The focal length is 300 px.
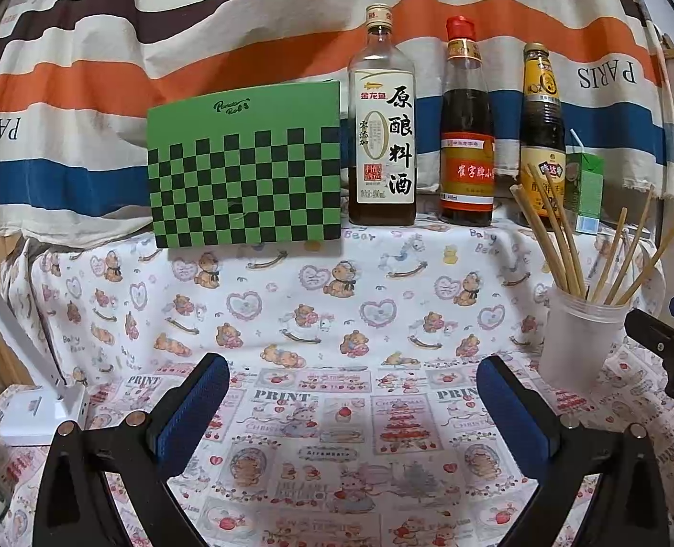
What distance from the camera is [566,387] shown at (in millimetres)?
218

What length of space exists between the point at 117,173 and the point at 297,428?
33.3 centimetres

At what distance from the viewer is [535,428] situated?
0.058m

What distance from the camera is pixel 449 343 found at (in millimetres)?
304

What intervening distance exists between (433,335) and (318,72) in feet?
1.156

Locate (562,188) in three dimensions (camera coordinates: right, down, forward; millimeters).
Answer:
(266, -101, 262)

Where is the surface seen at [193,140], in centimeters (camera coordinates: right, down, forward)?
(-12.1, -11.0, 20.6)

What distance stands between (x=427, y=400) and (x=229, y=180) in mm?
261

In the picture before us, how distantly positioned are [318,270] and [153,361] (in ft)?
0.758

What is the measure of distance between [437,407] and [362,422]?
2.78 inches

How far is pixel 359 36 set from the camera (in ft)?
0.965

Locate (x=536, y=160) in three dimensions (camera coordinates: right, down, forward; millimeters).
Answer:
(228, -131, 263)

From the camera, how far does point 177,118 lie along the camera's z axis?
0.198m

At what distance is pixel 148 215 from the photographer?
313 millimetres

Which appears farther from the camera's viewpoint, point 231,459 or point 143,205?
point 143,205

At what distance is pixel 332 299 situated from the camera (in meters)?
0.284

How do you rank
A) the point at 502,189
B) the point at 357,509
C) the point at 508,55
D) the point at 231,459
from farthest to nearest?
the point at 502,189 > the point at 508,55 > the point at 231,459 > the point at 357,509

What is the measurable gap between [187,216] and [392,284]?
0.200 metres

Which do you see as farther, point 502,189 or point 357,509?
point 502,189

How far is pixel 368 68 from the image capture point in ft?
0.781

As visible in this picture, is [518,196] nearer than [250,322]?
Yes

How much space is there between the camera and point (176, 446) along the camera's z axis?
6.4 centimetres

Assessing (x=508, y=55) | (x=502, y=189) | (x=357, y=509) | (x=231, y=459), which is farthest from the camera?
(x=502, y=189)
